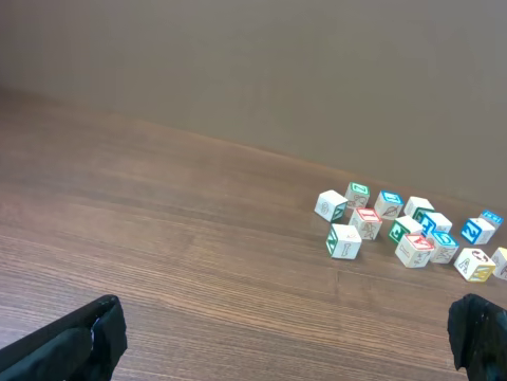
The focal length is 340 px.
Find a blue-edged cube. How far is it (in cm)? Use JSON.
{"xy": [476, 231], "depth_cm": 50.8}
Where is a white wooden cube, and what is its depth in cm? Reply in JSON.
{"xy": [474, 265], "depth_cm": 42.2}
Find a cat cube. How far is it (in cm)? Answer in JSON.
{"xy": [342, 242], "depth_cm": 39.4}
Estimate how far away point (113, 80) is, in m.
0.59
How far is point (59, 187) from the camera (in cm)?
39.1
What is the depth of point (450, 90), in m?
0.56
